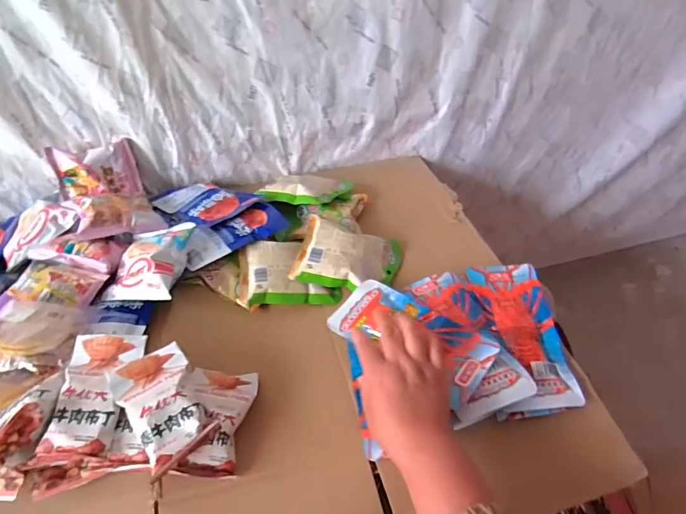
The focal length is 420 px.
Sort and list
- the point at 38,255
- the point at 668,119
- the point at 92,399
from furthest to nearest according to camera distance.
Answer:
the point at 668,119 > the point at 38,255 > the point at 92,399

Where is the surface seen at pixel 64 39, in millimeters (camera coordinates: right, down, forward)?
(-374, -292, 570)

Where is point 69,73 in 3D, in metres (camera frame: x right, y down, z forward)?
(-0.394, -0.264, 0.610)

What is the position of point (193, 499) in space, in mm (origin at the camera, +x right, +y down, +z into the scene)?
(-152, 246, 430)

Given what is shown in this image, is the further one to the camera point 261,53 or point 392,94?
point 392,94

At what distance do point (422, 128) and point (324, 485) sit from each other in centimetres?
63.9

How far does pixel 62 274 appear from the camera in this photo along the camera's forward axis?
1.861 ft

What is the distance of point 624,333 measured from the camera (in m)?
1.110

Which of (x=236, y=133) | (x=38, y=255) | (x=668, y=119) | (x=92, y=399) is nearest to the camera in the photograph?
(x=92, y=399)

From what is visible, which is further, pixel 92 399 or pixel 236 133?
pixel 236 133

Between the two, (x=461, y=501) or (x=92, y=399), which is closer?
(x=461, y=501)

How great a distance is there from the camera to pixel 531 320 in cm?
54.8

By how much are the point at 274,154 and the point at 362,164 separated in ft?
0.600

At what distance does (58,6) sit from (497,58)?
26.59 inches

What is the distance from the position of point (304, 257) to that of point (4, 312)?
1.210 feet

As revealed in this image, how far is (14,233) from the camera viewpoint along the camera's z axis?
0.644m

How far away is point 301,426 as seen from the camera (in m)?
0.489

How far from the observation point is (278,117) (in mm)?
733

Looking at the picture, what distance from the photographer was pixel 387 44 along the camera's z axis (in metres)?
0.695

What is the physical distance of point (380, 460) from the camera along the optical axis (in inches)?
18.15

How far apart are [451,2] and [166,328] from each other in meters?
0.660

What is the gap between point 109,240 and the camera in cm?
61.3

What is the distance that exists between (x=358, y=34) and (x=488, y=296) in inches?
17.95
